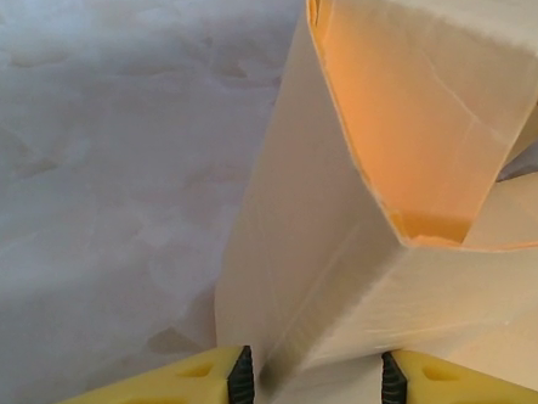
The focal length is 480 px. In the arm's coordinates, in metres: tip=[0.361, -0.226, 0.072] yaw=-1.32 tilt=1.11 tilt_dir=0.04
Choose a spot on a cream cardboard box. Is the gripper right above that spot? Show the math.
Cream cardboard box: pixel (435, 56)
Going straight down, the gripper lands at: (319, 372)
Error right in the picture ≈ -0.007 m, ignoring height (the point only appears right of the landing spot because of the viewpoint)
Error up in the picture ≈ 0.026 m
Picture right, in the arm's axes = (cos(yaw), sin(yaw)) = (cos(-1.32), sin(-1.32)) = (0.248, -0.969)
Picture up, in the arm's axes = (-sin(yaw), cos(yaw)) = (0.969, 0.248)
Move = error right × picture right + error up × picture up = -0.007 × (0.248, -0.969) + 0.026 × (0.969, 0.248) = (0.023, 0.013) m
Target = tip + move = (0.361, -0.226) + (0.023, 0.013) = (0.384, -0.213) m
Length of the move = √(0.023² + 0.013²) = 0.026 m
Lined up (within 0.02 m)? 0.026 ≥ 0.02, so no
